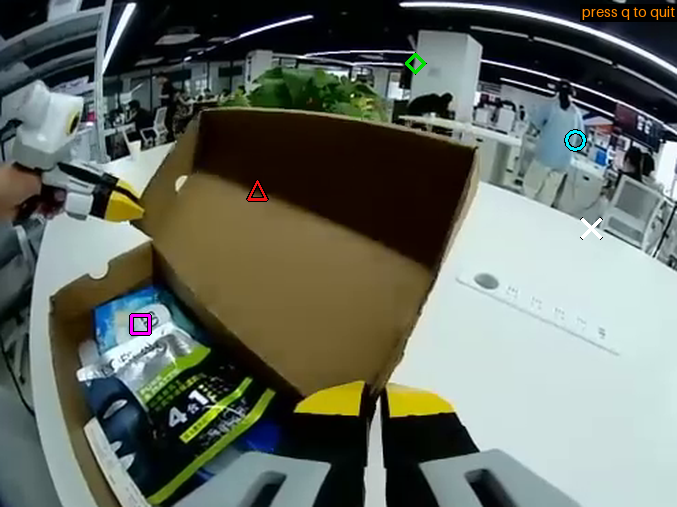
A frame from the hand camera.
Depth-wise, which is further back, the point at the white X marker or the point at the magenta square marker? point at the white X marker
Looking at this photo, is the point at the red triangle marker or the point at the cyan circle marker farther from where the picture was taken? point at the cyan circle marker
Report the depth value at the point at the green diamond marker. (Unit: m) 4.60
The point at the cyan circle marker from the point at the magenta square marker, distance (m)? 2.79
